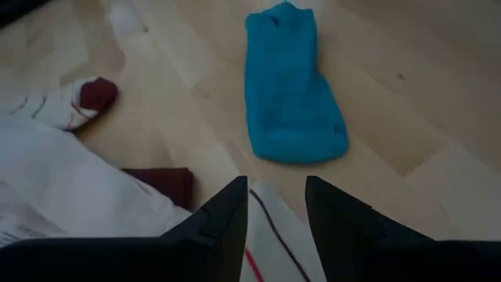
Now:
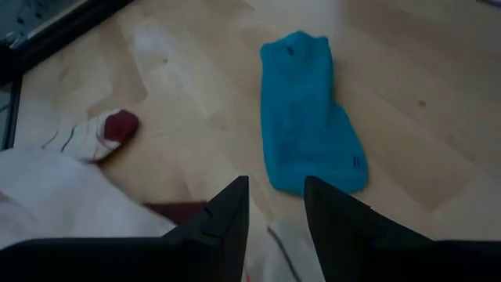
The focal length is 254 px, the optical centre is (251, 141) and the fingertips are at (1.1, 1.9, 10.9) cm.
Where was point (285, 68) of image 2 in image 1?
[270, 38]
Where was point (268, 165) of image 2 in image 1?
[251, 134]
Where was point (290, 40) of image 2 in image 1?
[277, 11]
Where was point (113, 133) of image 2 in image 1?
[90, 101]
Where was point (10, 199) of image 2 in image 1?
out of view
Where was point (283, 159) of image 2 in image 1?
[266, 127]
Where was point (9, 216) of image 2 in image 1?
out of view
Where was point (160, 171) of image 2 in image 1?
[140, 140]
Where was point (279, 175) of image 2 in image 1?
[262, 144]
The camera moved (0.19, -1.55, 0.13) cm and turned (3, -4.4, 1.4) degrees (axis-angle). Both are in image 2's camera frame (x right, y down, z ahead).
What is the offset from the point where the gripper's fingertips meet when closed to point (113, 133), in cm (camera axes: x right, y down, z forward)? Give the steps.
In image 1: (90, 101)
Lens distortion: small
With the camera's turn undone = (90, 101) rotated by (-3, 4.4, -1.4) degrees = (116, 119)
Shift in y = 119 - 133 = -14 px
Pixels from centre = 119 - 141 = -22 px
Depth = (focal length * move down - pixels from centre * move ahead) / shift = (254 * (-1.55) - (-22) * 0.13) / (-14) = (-393.7 - (-2.86)) / (-14) = -390.84 / (-14) = 27.9 cm
Right of the camera = (x - centre x) * depth / focal length = (113 - 251) * 27.9 / 254 = -15.2 cm
Down from the camera = (y - centre y) * depth / focal length = (133 - 141) * 27.9 / 254 = -0.9 cm
From the fingertips = (right, down, depth) - fingertips = (-15.2, -0.9, 27.9) - (1.1, 1.9, 10.9) = (-16.3, -2.8, 17.0) cm
Is that point where the fingertips would close? no
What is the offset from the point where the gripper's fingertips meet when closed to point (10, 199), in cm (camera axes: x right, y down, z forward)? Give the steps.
In image 1: out of view, so can't triangulate
Depth by eye ~ 19.0 cm
Right of the camera ~ -18.2 cm
Down from the camera ~ 4.4 cm
From the fingertips = (right, down, depth) - fingertips = (-18.2, 4.4, 19.0) - (1.1, 1.9, 10.9) = (-19.3, 2.5, 8.1) cm
Is that point where the fingertips would close? no
